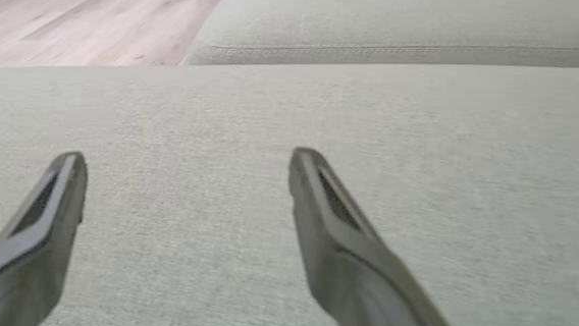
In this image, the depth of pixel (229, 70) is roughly 454 mm.
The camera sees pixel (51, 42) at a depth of 1676 mm.
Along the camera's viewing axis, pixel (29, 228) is 79 mm out.
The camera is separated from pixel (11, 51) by 1618 mm.
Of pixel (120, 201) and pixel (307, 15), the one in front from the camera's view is pixel (120, 201).
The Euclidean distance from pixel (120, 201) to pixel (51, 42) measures 1660 mm.
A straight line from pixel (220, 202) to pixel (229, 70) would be 209 mm long.
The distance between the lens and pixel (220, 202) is 275 mm.
